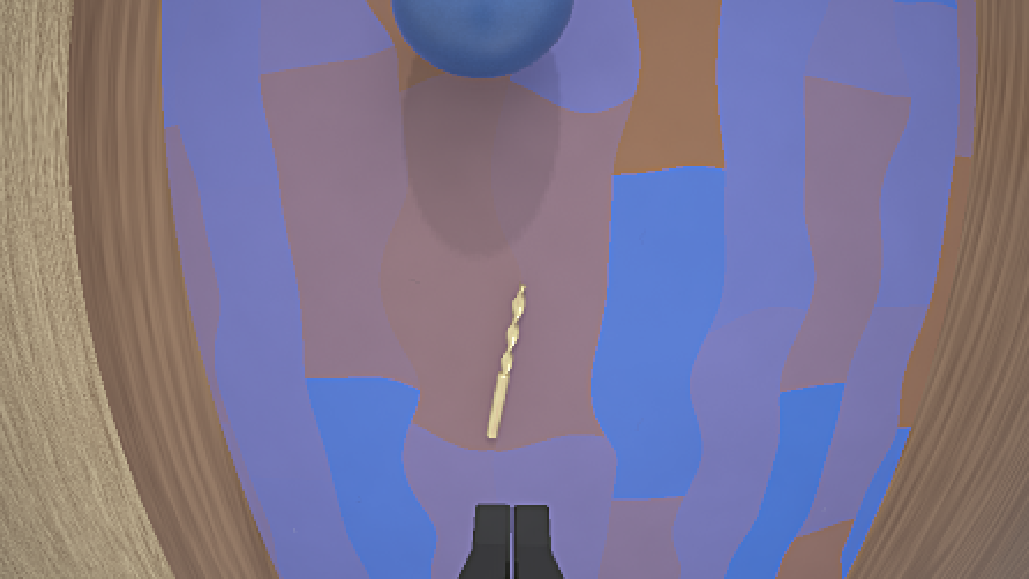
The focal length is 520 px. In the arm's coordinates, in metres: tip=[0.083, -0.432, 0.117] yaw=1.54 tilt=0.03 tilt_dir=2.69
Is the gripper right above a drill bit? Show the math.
Drill bit: pixel (506, 365)
Where the gripper would land: (512, 364)
Gap right in the image ≈ -0.003 m
Gap up in the image ≈ 0.001 m
Image right, in the arm's axes = (cos(yaw), sin(yaw)) = (cos(1.54), sin(1.54)) = (0.031, 1.000)
Image up, in the arm's axes = (-sin(yaw), cos(yaw)) = (-1.000, 0.031)
Move = gap right × image right + gap up × image up = -0.003 × (0.031, 1.000) + 0.001 × (-1.000, 0.031) = (-0.001, -0.003) m
Target = tip + move = (0.083, -0.432) + (-0.001, -0.003) = (0.082, -0.435) m
Distance to move = √((-0.001)² + (-0.003)²) = 0.003 m
Lined up (within 0.02 m)? 0.003 < 0.02, so yes
